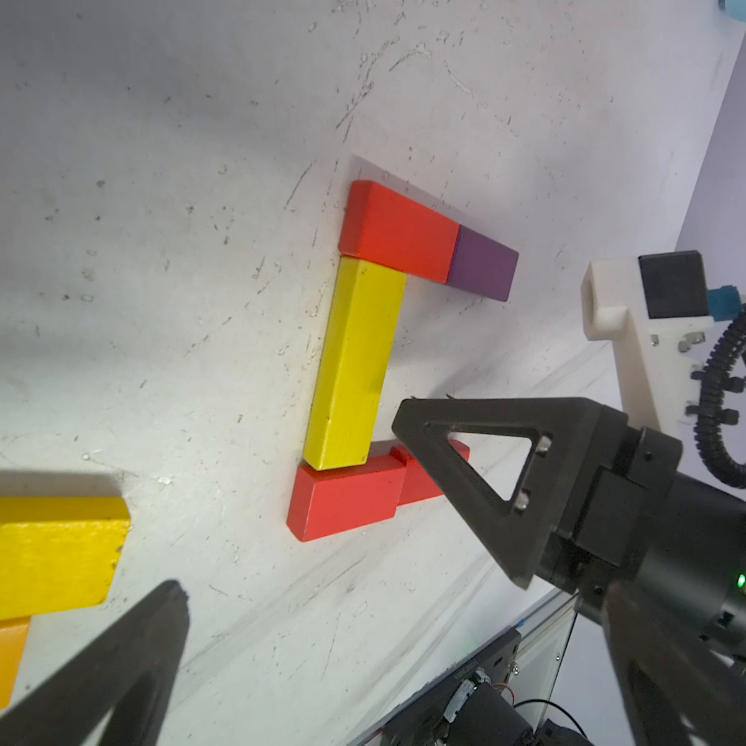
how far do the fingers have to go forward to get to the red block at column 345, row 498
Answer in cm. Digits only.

9.3

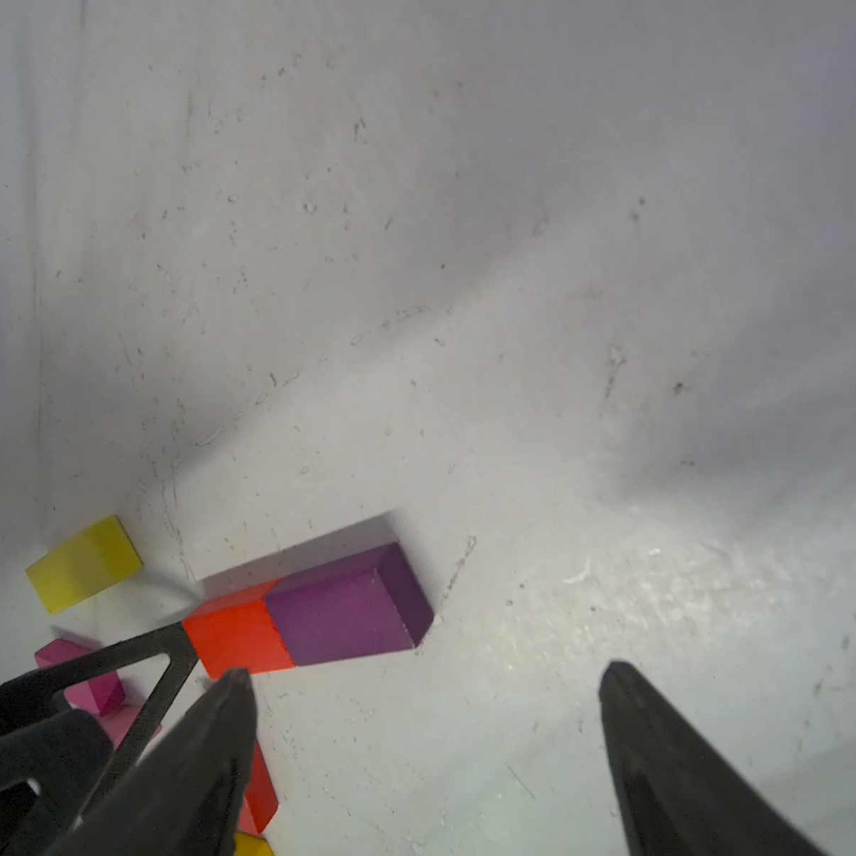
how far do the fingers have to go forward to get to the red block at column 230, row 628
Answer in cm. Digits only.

7.4

